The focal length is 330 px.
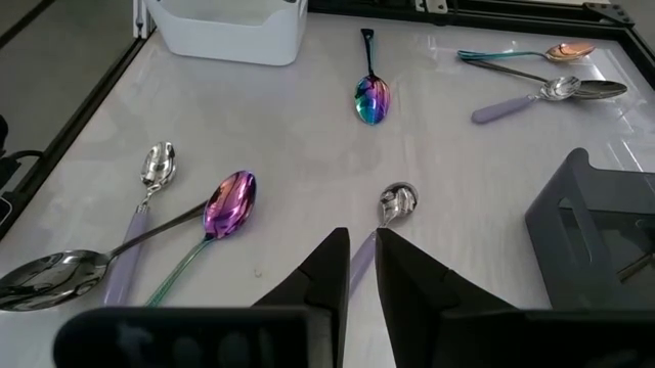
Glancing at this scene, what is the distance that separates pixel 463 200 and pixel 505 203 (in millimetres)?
44

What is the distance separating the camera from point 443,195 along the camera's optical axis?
34.2 centimetres

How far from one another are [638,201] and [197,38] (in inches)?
20.71

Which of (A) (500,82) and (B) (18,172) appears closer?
(B) (18,172)

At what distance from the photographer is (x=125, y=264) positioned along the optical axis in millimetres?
275

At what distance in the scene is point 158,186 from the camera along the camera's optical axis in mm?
324

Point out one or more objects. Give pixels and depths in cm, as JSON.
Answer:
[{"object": "dark handle", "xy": [367, 46], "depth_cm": 47.8}, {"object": "large silver bowl", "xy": [51, 275], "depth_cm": 24.4}, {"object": "small silver spoon", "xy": [155, 168], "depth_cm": 32.4}, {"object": "pink-purple bowl", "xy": [229, 200], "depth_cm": 29.5}, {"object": "lilac handle", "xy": [362, 262], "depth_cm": 29.5}]

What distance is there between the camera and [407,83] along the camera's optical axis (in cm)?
44.2

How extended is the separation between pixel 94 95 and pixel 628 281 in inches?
23.56

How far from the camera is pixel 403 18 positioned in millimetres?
532

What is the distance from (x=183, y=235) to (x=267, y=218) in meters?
0.077

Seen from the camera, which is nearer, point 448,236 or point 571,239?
point 571,239

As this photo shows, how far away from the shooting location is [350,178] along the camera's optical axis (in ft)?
1.141

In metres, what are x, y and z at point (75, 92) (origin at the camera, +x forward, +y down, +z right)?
(0.407, -0.117, -0.318)

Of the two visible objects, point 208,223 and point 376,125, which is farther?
point 376,125

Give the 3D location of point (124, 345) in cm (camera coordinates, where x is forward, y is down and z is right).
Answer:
(3.5, 1.7, -2.2)

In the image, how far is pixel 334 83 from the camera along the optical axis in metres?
0.436

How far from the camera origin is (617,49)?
1.690 feet
